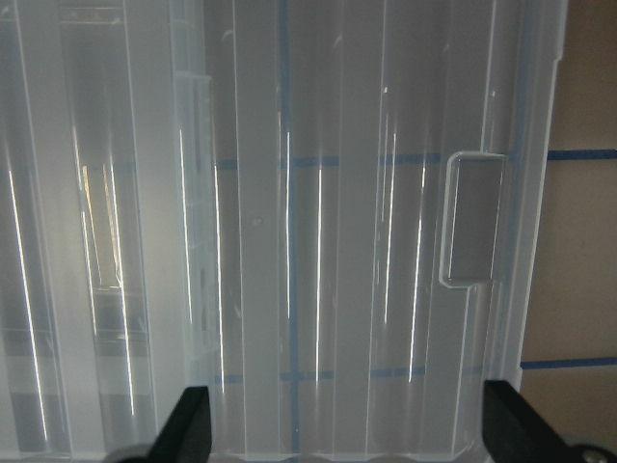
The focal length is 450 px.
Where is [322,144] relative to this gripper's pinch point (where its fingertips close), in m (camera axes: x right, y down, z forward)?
(0.000, -0.144, 0.285)

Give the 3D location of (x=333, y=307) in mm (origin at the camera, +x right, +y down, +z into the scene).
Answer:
(24, 82, 485)

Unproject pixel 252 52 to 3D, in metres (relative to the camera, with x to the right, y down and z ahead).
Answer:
(-0.055, -0.169, 0.423)

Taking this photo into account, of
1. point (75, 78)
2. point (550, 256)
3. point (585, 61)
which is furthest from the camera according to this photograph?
point (550, 256)

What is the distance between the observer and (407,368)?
0.507 m

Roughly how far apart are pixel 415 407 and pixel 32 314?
1.402ft

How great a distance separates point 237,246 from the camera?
1.523 feet

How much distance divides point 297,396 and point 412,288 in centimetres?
17.8

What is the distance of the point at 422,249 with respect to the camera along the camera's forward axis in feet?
1.561

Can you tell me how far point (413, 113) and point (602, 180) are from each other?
0.215m

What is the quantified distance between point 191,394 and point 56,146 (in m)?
0.370

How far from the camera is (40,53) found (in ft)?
1.317

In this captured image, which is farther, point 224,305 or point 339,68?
point 224,305

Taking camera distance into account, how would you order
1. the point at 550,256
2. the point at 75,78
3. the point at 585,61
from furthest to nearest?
the point at 550,256, the point at 585,61, the point at 75,78

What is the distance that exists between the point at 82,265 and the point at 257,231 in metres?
0.175

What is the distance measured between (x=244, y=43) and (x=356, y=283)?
263 mm

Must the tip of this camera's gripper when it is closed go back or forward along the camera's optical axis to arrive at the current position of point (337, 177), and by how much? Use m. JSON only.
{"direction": "forward", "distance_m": 0.294}

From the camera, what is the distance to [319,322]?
19.24 inches

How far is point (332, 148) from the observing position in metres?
0.447

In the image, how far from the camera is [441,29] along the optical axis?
0.427m

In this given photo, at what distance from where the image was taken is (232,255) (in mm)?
466

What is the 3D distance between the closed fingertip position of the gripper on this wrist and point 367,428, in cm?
40.5

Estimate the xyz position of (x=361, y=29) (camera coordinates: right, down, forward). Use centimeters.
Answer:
(4.8, -19.1, 42.3)

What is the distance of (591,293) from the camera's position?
19.58 inches

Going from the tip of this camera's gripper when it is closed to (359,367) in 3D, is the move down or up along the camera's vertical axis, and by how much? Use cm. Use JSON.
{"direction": "down", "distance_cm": 9.5}

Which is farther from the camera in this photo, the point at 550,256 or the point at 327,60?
the point at 550,256
